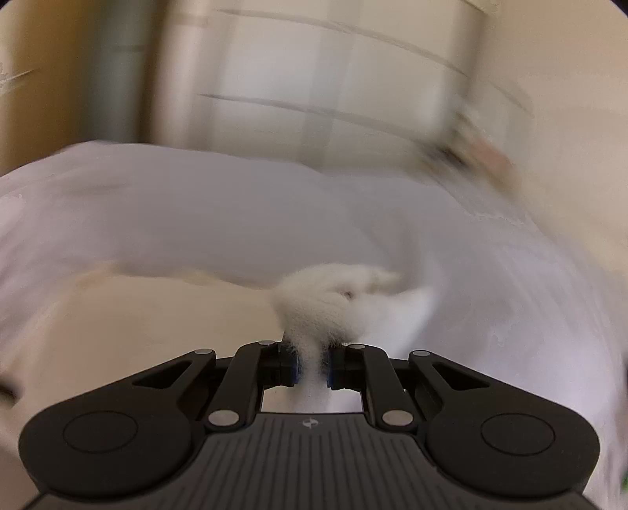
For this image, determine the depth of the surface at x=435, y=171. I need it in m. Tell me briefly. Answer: The z-distance from the camera to the surface at x=435, y=171 is 1.277 meters.
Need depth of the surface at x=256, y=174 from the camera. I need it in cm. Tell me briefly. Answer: The distance from the camera to the surface at x=256, y=174 is 76.8 centimeters.
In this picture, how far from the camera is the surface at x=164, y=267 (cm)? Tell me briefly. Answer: The camera sees the surface at x=164, y=267 at a depth of 36.1 centimeters.
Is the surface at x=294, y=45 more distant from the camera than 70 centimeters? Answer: yes
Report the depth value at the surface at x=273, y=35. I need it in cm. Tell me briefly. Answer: The surface at x=273, y=35 sits 124.4 centimeters from the camera.
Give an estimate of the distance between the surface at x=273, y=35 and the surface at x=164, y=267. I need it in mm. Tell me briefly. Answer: The surface at x=164, y=267 lies at a distance from the surface at x=273, y=35 of about 1553 millimeters.
